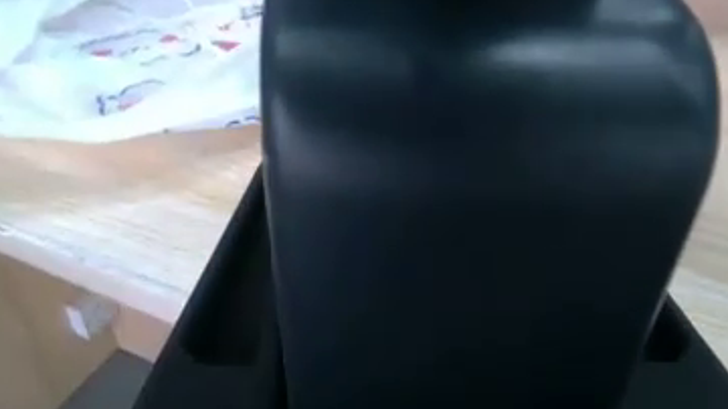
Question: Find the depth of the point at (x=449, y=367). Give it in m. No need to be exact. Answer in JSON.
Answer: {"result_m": 0.07}

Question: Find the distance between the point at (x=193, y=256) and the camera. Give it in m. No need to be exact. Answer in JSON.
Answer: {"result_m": 0.30}

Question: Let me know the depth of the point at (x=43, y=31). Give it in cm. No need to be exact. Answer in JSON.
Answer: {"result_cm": 45}

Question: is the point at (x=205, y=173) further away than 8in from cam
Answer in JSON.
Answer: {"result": true}

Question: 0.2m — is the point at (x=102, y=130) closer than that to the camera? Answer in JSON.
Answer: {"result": false}

